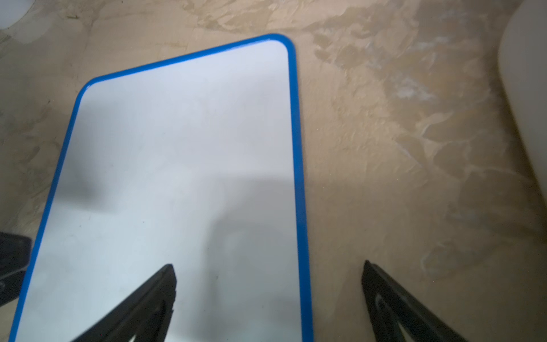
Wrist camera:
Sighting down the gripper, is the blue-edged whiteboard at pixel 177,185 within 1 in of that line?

No

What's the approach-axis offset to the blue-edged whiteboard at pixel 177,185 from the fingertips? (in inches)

2.3 in

